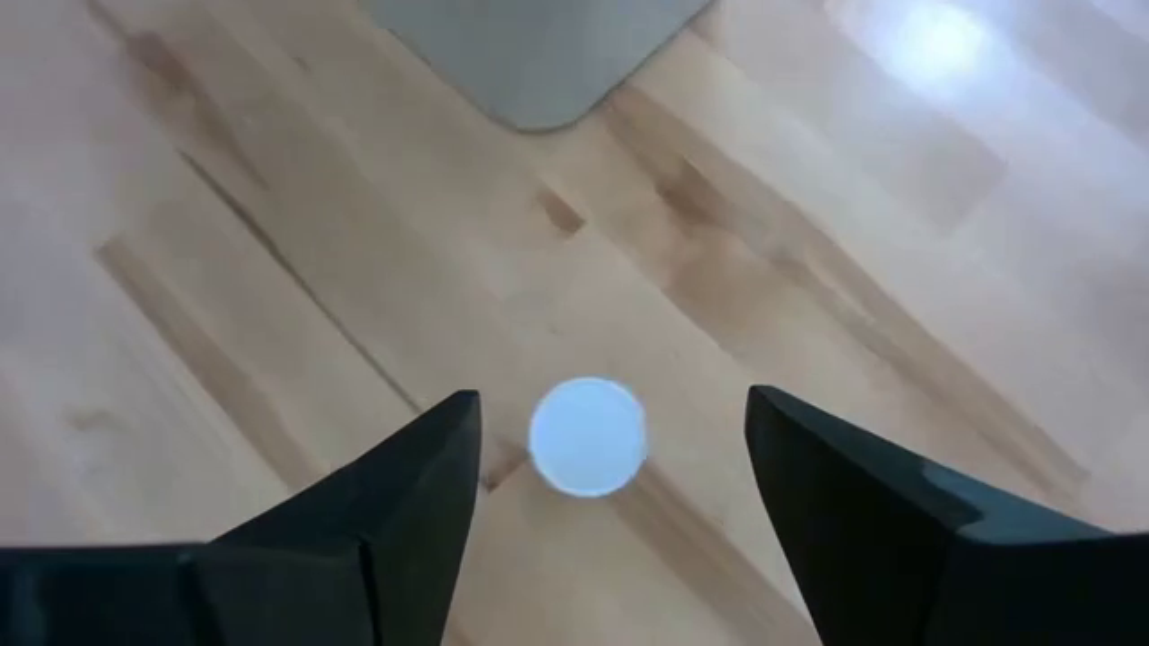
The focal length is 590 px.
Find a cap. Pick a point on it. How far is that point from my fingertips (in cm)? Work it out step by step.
Where the fingertips would meet: pixel (628, 419), depth: about 10.9 cm
Cap: pixel (587, 436), depth: about 12.9 cm
Ahead = object depth - fingertip depth = 12.9 - 10.9 = 2.0 cm
Right of the fingertips: about -0.7 cm
Down from the fingertips: about 0.7 cm
Distance = sqrt(ahead^2 + right^2 + down^2) = sqrt(2.0^2 + (-0.7)^2 + 0.7^2) = 2.2 cm
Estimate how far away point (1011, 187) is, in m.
0.21
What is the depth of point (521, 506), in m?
0.18
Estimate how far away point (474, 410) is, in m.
0.10
